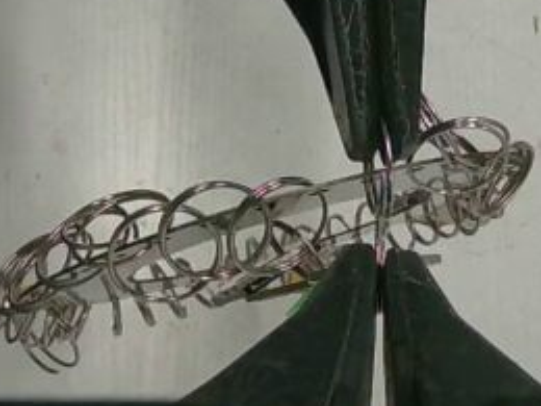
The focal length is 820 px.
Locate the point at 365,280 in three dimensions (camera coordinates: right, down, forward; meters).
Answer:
(0.015, 0.012, 0.127)

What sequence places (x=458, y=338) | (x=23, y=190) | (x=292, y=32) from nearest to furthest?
(x=458, y=338)
(x=23, y=190)
(x=292, y=32)

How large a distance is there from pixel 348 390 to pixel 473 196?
0.097 metres

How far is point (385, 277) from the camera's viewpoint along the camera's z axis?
130 mm

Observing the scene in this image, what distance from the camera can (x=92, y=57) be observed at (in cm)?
40.8

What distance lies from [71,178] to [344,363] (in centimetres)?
31.8

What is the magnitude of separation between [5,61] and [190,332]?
0.151 metres

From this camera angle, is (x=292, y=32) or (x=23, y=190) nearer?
(x=23, y=190)

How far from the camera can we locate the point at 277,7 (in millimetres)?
444

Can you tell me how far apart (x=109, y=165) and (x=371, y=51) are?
0.889ft

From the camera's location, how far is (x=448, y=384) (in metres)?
0.083

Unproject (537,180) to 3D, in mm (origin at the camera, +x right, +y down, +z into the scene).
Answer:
(161, -13, 478)

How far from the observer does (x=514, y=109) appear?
1.582 ft

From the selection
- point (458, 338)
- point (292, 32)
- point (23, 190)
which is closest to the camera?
point (458, 338)

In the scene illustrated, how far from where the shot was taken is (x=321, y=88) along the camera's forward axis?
1.453 feet

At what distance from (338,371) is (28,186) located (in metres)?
0.320

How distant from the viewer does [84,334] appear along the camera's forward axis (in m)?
0.384

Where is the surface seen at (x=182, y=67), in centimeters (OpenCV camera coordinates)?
(-4.3, -6.8, 42.1)

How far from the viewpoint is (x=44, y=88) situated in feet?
1.307

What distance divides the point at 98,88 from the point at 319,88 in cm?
11.4

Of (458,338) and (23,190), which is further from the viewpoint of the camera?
(23,190)

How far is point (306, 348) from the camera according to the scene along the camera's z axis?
9.6 cm
